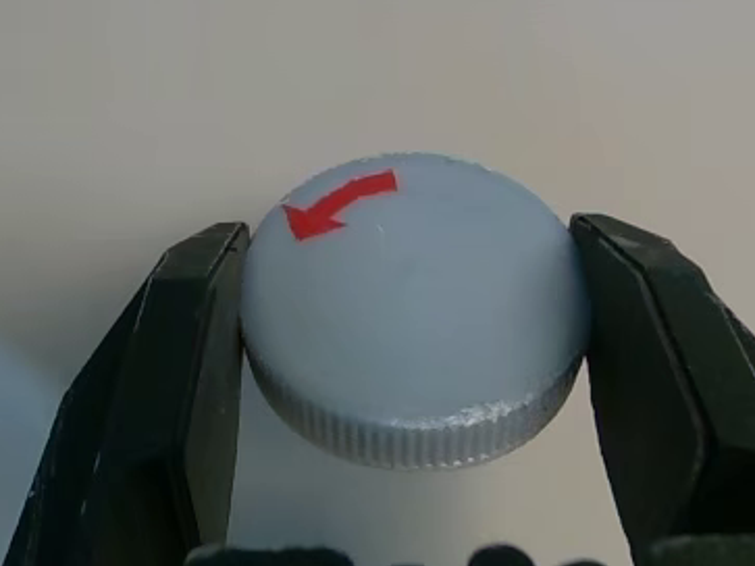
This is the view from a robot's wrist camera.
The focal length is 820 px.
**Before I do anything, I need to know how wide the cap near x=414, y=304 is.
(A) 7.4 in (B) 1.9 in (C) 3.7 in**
B

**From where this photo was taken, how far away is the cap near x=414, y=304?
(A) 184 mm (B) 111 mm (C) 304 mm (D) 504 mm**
B

